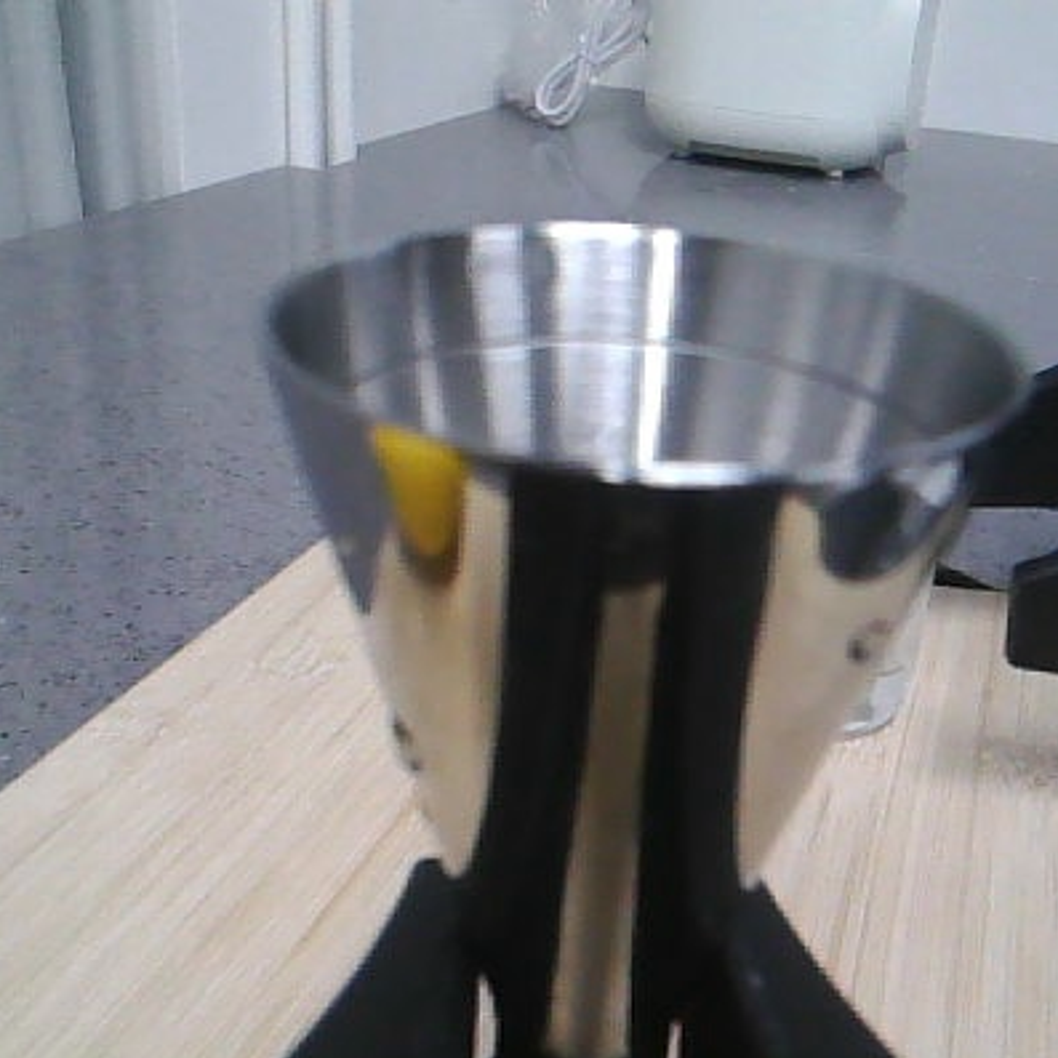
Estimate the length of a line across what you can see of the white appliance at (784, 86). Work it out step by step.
Physical size ≈ 20.1 cm
Edge pixels: (646, 86), (920, 86)
Apparent size = 920 - 646 = 274 px
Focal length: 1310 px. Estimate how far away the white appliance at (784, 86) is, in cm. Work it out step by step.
Distance = focal length × physical size / apparent size = 1310 × 20.1 / 274 = 96.1 cm
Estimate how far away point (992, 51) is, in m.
1.207
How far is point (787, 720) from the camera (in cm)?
7.7
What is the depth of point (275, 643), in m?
0.306
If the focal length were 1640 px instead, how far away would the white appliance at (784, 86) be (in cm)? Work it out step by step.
Distance = focal length × physical size / apparent size = 1640 × 20.1 / 274 = 120.3 cm
